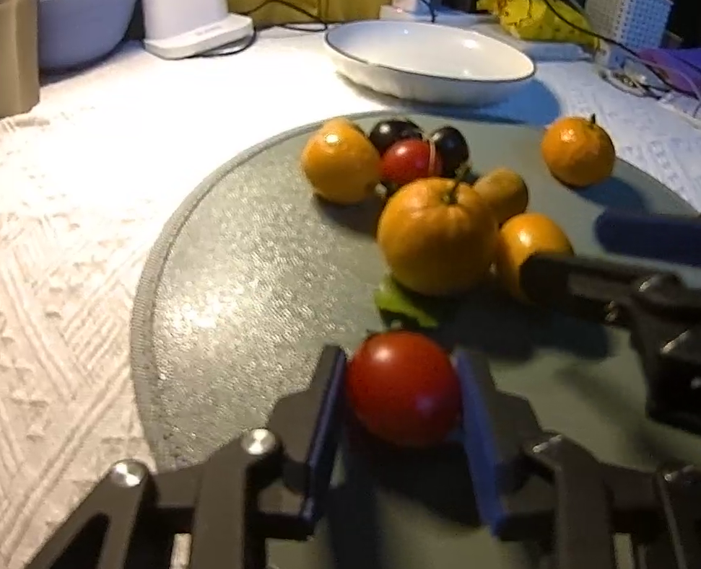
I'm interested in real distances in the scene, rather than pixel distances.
The spot at pixel (368,236) and the spot at pixel (402,347) sit about 83 mm from each other.
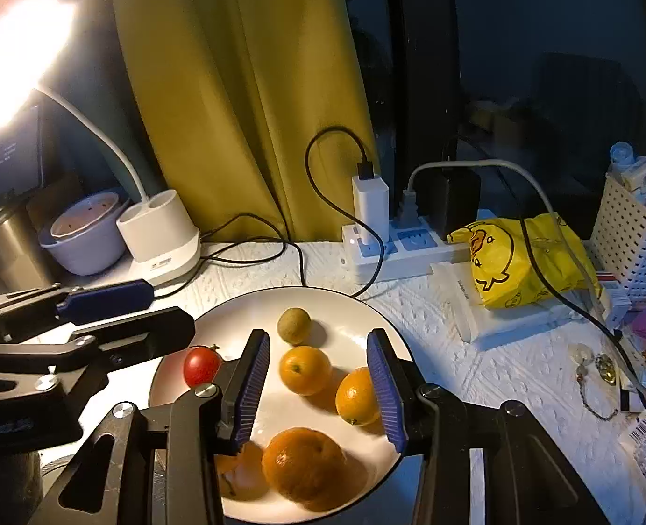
The spot at pixel (244,198) and the spot at pixel (299,231) sit about 76 mm from each other.
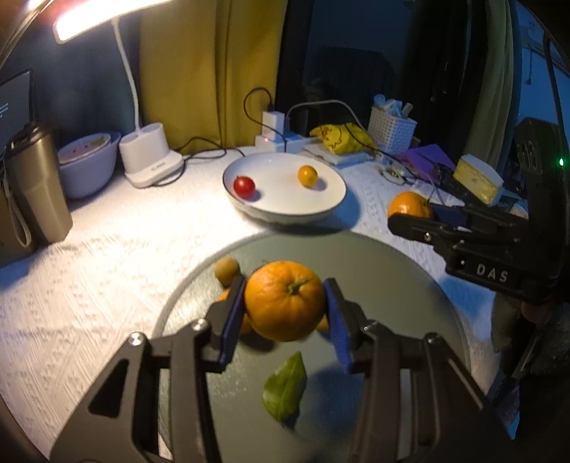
The spot at pixel (355,147) and the spot at pixel (178,192) sit about 355 mm from each other.
